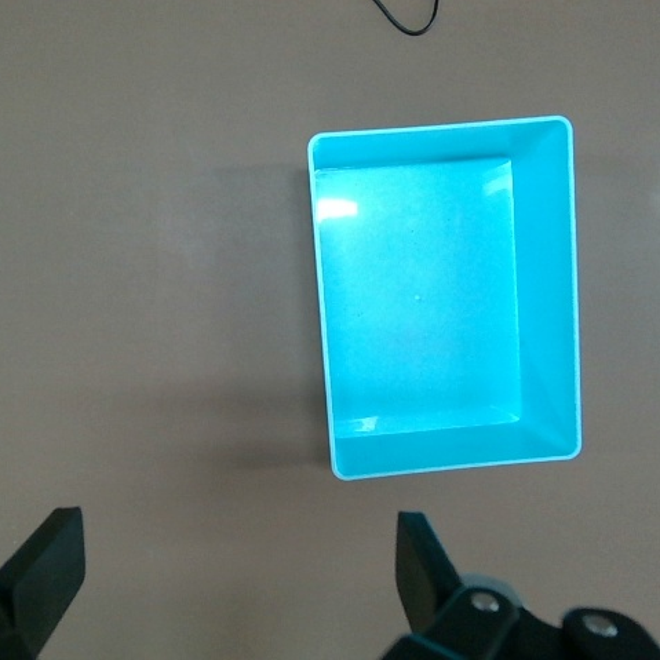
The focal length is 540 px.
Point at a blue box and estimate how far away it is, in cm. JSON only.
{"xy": [447, 243], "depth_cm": 58.7}
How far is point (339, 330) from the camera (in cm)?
59.3
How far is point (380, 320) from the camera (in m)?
0.59
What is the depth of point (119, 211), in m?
0.57
